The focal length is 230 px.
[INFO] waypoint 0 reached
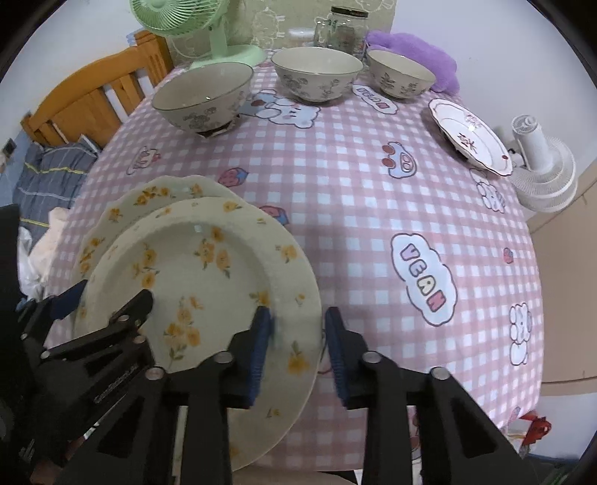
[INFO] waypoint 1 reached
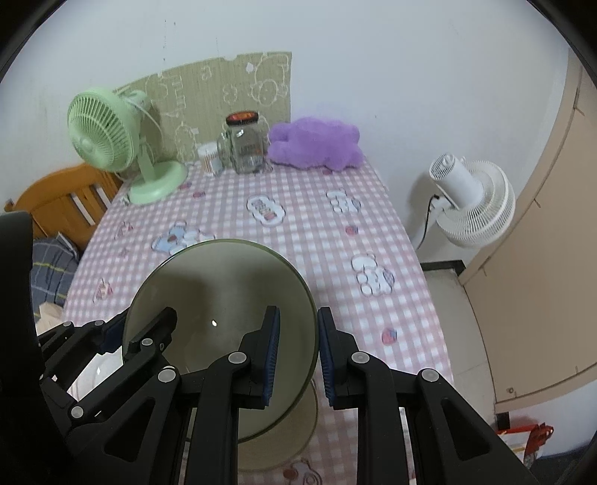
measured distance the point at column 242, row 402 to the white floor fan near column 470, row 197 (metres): 0.681
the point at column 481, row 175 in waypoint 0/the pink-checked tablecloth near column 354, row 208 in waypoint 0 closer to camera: pink-checked tablecloth near column 354, row 208 in waypoint 0
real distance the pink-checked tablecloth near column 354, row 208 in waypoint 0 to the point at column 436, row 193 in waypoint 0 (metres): 0.115
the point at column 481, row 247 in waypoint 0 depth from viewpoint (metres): 0.208
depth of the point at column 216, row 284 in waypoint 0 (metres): 0.156
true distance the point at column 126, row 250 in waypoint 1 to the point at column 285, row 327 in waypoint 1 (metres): 0.424
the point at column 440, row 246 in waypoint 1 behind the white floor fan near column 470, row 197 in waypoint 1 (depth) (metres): 0.556
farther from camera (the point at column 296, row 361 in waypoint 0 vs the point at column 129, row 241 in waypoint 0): point at column 129, row 241 in waypoint 0
